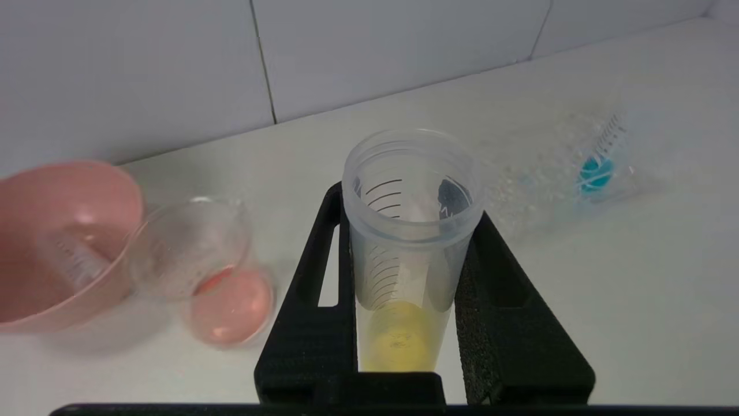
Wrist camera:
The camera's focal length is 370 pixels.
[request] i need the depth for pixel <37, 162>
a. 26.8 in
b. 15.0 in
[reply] b
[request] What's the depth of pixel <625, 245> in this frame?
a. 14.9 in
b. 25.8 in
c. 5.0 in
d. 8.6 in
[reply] a
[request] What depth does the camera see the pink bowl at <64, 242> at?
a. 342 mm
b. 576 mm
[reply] a
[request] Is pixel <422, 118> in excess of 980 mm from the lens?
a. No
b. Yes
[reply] a
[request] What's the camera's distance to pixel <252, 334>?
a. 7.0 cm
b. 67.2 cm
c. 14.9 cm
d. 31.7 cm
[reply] d
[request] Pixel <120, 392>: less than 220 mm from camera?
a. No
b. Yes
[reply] a
